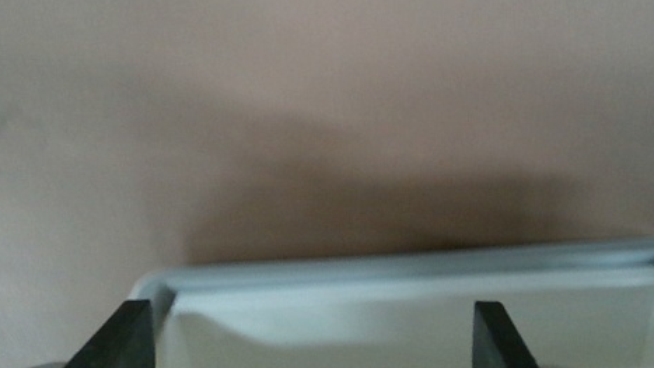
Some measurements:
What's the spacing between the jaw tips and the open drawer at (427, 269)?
Close to 12.6 cm.
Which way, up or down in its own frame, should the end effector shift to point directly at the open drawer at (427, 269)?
It's down.
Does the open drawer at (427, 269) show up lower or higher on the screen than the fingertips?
In the photo, the open drawer at (427, 269) appears higher than the fingertips.
